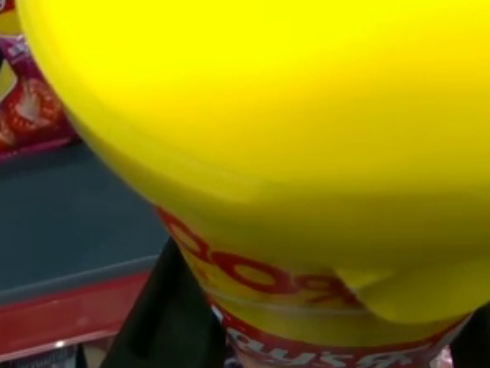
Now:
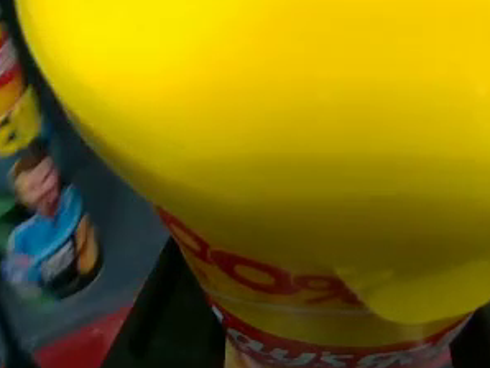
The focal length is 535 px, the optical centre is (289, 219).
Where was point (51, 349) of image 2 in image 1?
hidden
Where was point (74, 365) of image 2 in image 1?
hidden
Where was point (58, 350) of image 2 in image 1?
hidden
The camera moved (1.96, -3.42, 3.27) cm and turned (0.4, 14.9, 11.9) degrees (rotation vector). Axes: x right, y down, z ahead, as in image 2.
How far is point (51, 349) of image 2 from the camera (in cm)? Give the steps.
Match in image 1: hidden, so can't triangulate
Estimated depth ≈ 32.0 cm
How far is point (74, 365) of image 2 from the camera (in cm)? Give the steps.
Match in image 1: hidden, so can't triangulate
Estimated depth ≈ 32.7 cm
